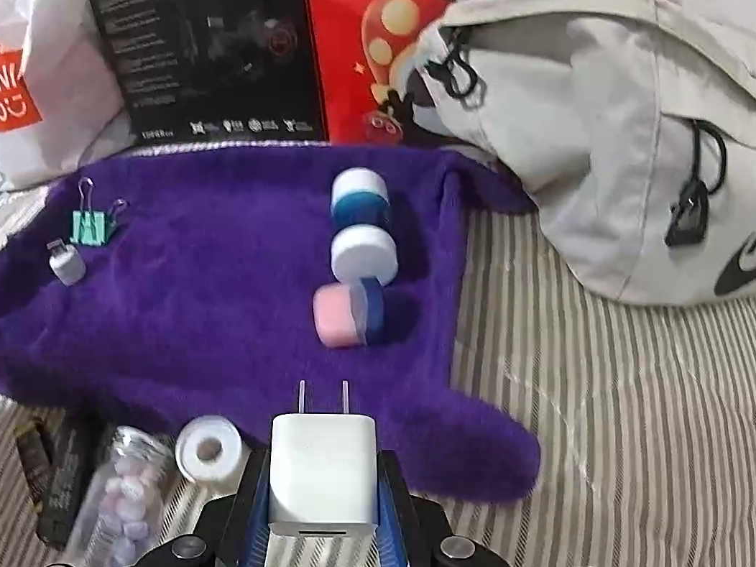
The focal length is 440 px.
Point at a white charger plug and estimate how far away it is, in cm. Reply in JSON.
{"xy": [322, 473], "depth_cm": 10.4}
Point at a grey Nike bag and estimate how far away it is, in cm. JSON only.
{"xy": [674, 149], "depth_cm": 14.2}
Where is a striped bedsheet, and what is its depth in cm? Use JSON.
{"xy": [638, 437], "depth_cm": 17.9}
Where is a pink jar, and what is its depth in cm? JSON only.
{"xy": [348, 316], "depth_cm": 21.7}
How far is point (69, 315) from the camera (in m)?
0.273
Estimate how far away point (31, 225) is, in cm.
29.9
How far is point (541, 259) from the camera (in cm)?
25.5
